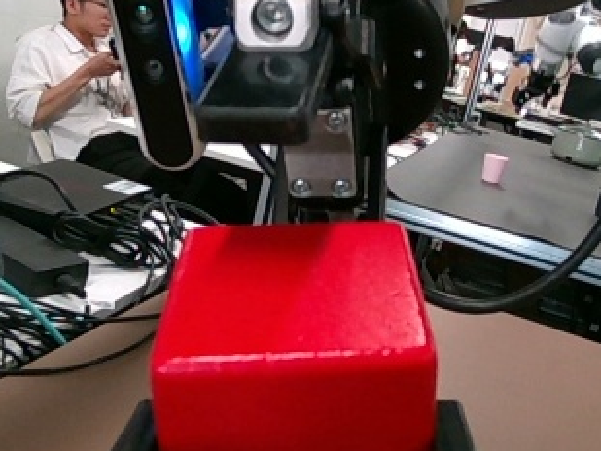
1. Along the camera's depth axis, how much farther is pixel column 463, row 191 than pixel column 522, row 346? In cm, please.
109.9 cm
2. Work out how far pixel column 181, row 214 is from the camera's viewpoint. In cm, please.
125.7 cm
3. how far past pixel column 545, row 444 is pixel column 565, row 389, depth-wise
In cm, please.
14.1 cm
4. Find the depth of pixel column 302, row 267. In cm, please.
15.4 cm
